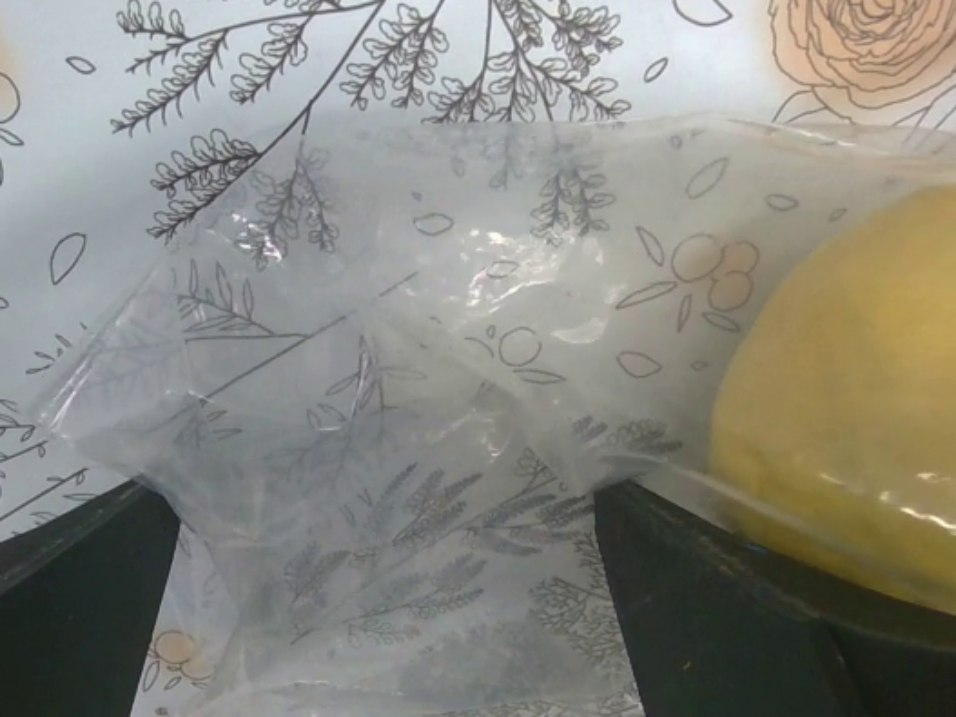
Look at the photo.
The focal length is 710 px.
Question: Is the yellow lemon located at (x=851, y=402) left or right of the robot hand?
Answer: Confirmed: right.

